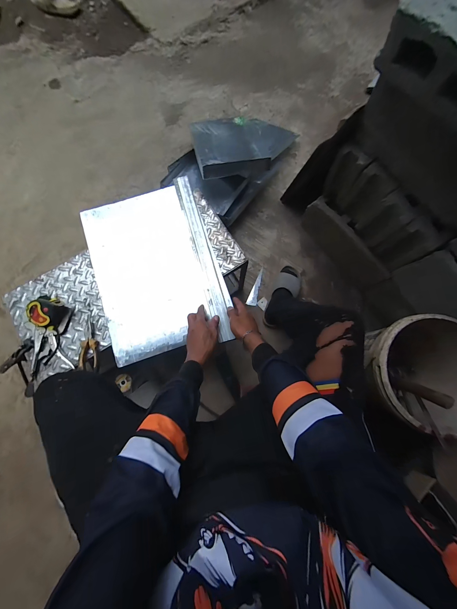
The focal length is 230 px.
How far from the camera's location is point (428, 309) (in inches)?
28.47

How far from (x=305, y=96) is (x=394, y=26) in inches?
39.47

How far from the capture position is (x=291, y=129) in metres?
1.175

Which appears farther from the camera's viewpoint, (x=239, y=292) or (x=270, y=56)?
(x=270, y=56)

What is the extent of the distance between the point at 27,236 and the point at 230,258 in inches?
39.22

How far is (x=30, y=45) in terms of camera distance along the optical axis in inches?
51.80

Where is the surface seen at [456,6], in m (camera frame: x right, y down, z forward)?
(0.378, -0.494, 0.382)

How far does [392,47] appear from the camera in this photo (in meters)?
0.446

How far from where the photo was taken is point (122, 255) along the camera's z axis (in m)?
0.701

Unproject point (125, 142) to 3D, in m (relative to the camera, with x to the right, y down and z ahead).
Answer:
(-0.531, -0.836, 1.194)

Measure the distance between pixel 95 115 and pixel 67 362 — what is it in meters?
1.351

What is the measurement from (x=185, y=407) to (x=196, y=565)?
0.641 feet

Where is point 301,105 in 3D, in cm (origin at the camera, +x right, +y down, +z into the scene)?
(38.5, -104.6, 121.6)

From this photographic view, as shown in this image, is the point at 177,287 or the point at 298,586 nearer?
the point at 298,586

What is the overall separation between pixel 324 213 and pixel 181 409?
0.862 metres

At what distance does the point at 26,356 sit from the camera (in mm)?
640

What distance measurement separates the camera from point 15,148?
1185mm

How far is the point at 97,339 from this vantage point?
65.2cm

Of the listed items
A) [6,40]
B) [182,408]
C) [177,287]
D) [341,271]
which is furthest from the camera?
[6,40]

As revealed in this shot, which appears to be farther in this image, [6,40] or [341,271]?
[6,40]

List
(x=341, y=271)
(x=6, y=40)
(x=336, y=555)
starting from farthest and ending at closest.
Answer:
(x=6, y=40) > (x=341, y=271) > (x=336, y=555)

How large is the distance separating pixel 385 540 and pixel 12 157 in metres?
1.825

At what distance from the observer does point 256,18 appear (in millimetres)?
1329
